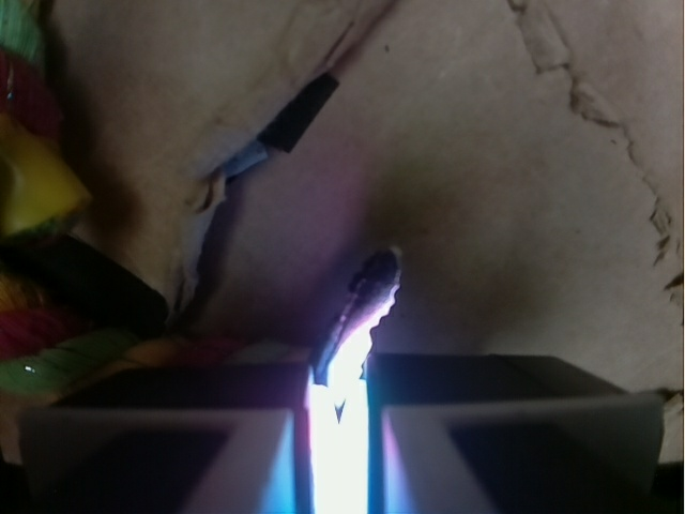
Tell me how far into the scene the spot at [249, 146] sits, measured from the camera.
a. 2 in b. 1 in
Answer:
a
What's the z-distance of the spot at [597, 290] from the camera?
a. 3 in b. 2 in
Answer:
a
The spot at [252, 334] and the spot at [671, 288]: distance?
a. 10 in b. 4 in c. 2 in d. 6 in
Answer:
b
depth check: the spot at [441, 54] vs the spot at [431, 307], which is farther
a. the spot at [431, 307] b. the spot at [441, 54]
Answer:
a
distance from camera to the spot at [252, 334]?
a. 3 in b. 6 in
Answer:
a
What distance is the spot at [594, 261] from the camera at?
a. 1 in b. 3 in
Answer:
b
